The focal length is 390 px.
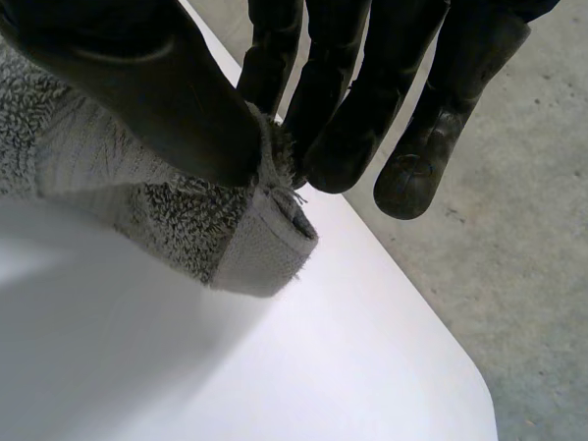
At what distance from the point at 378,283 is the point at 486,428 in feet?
0.70

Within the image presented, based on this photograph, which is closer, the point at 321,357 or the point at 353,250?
the point at 321,357

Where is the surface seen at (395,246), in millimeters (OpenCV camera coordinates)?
(148, 37, 570)

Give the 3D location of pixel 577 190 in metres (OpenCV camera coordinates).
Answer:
(0.342, -0.037, 0.471)

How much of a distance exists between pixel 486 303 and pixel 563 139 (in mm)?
233

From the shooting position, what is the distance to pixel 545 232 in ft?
1.62

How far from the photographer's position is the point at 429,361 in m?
0.44

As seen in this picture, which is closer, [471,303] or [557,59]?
[557,59]

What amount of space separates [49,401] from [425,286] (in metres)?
0.51

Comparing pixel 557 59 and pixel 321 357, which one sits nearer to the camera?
pixel 321 357

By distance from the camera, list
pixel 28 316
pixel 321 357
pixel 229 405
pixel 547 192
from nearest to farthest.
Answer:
1. pixel 28 316
2. pixel 229 405
3. pixel 321 357
4. pixel 547 192

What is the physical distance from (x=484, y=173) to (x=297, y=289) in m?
0.33

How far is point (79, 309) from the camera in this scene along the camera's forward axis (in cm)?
16.5

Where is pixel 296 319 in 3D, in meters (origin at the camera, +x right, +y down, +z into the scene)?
(0.002, 0.075, 0.292)

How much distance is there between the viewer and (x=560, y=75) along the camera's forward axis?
1.471 ft

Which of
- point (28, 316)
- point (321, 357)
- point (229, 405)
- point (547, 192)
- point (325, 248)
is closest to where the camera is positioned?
point (28, 316)

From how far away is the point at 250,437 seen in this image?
8.14 inches

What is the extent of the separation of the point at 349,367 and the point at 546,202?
0.35 metres

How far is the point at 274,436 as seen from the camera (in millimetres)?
219

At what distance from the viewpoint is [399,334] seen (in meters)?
0.42

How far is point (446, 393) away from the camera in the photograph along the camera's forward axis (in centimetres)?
42.5

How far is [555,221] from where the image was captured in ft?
1.60

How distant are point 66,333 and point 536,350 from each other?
58.7 cm
